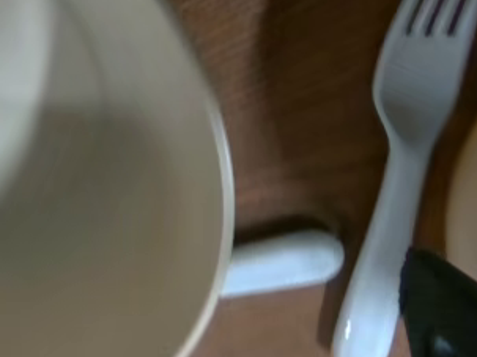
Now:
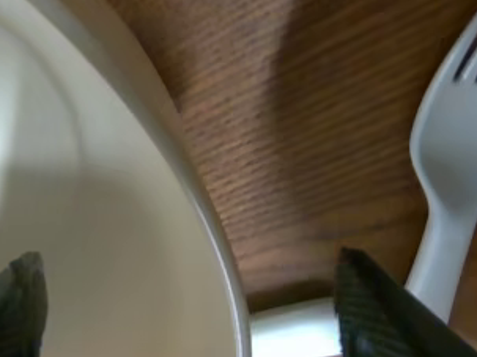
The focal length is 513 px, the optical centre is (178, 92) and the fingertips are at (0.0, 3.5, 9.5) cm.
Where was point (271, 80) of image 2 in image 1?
[259, 35]
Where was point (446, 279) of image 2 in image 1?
[406, 209]
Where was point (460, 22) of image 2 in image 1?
out of view
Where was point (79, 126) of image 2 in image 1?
[101, 73]
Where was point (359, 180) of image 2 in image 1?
[333, 123]
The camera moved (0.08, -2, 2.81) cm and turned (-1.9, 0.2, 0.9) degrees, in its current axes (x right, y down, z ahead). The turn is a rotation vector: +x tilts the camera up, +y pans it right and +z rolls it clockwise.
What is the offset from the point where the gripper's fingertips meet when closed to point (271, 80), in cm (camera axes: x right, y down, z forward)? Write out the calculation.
In image 1: (259, 35)
Lens distortion: small
With the camera's turn undone = (259, 35) rotated by (1.9, -0.2, -0.9) degrees = (256, 16)
Disparity in y = 16 - 80 = -64 px
Pixels from centre = 16 - 92 = -76 px
Depth = (focal length * move down - pixels from centre * move ahead) / disparity = (513 * (-2) - (-76) * 2.81) / (-64) = (-1026 - (-213.56)) / (-64) = -812.44 / (-64) = 12.7 cm
Right of the camera = (x - centre x) * depth / focal length = (271 - 178) * 12.7 / 513 = 2.3 cm
Down from the camera = (y - centre y) * depth / focal length = (80 - 92) * 12.7 / 513 = -0.3 cm
From the fingertips = (right, down, depth) - fingertips = (2.3, -0.3, 12.7) - (0.0, 3.5, 9.5) = (2.3, -3.8, 3.2) cm
If I closed now, would that point be between the fingertips? no
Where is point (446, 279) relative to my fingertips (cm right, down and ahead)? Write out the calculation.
In image 1: (406, 209)
Lens distortion: small
With the camera's turn undone = (406, 209) rotated by (1.9, -0.2, -0.9) degrees = (404, 188)
Disparity in y = 188 - 279 = -91 px
Pixels from centre = 188 - 92 = 96 px
Depth = (focal length * move down - pixels from centre * move ahead) / disparity = (513 * (-2) - 96 * 2.81) / (-91) = (-1026 - 269.76) / (-91) = -1295.76 / (-91) = 14.2 cm
Right of the camera ~ 7.5 cm
Down from the camera ~ 5.3 cm
From the fingertips = (right, down, depth) - fingertips = (7.5, 5.3, 14.2) - (0.0, 3.5, 9.5) = (7.5, 1.8, 4.7) cm
If I closed now, would that point be between the fingertips? no
